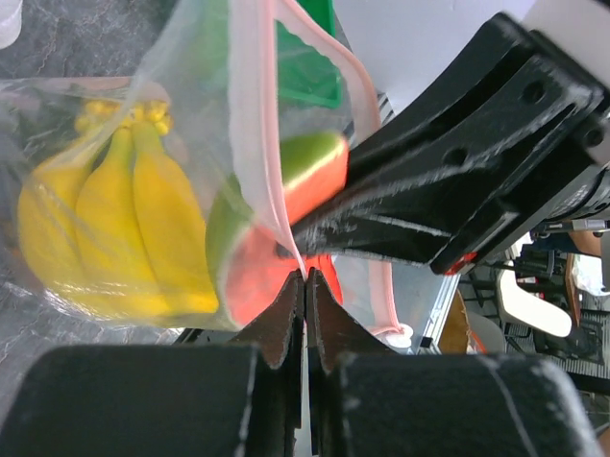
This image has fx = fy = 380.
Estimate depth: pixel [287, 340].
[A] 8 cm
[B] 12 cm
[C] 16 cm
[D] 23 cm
[A] 8 cm
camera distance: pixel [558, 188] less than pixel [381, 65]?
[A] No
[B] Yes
[B] Yes
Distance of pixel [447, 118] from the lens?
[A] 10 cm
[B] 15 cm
[B] 15 cm
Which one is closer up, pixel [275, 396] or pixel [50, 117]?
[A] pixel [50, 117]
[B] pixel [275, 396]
[B] pixel [275, 396]
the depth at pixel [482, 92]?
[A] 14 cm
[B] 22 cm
[A] 14 cm
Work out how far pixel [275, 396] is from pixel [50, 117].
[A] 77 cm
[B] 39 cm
[B] 39 cm
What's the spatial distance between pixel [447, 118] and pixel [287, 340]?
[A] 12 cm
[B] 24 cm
[A] 12 cm
